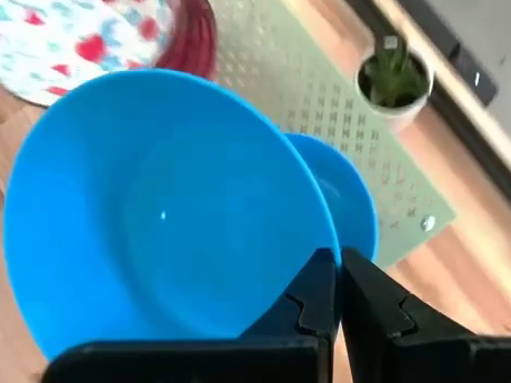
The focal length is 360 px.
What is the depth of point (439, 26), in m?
0.748
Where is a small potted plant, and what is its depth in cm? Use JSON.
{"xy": [394, 73], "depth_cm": 34.1}
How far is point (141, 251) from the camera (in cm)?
15.3
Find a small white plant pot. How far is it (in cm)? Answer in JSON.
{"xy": [400, 116], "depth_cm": 35.2}
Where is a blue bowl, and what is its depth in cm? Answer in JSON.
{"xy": [168, 221], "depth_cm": 15.0}
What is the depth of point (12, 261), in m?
0.125
